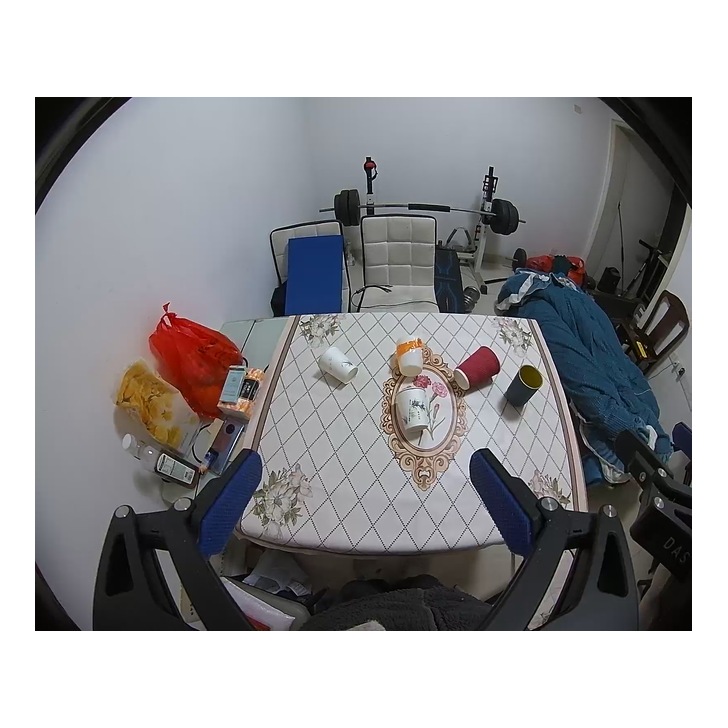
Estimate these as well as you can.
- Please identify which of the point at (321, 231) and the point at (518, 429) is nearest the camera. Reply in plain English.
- The point at (518, 429) is in front.
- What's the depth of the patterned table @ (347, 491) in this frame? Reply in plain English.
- Its depth is about 52.6 cm.
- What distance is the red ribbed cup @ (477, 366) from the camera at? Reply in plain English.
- Around 60.4 cm.
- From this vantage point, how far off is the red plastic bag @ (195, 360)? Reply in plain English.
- It's roughly 58.9 cm from the lens.
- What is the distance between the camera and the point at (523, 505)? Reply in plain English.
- 7.1 cm.
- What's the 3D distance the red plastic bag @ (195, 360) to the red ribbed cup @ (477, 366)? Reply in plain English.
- About 76.3 cm, straight-line.
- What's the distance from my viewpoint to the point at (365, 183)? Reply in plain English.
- Somewhere near 169.9 cm.
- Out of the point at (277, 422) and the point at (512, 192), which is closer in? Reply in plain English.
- The point at (277, 422), by the look of it.
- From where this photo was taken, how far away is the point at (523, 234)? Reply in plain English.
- The point at (523, 234) sits about 192.9 cm away.
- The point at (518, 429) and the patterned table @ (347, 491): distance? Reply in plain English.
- Approximately 45.9 cm.
